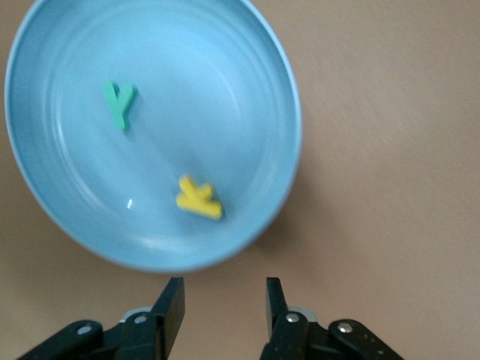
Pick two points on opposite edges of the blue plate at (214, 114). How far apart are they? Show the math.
Actual size ≈ 19.7 cm
Edge pixels: (10, 136), (301, 136)
Size in the image = 301 - 10 = 291 px
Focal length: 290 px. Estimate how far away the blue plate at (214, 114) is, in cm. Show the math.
Depth = focal length * actual size / size in the image = 290 * 19.7 / 291 = 19.6 cm
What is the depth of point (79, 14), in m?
0.186
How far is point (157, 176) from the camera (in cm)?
21.3
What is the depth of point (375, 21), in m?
0.174
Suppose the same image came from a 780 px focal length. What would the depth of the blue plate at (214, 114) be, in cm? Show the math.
Depth = focal length * actual size / size in the image = 780 * 19.7 / 291 = 52.8 cm
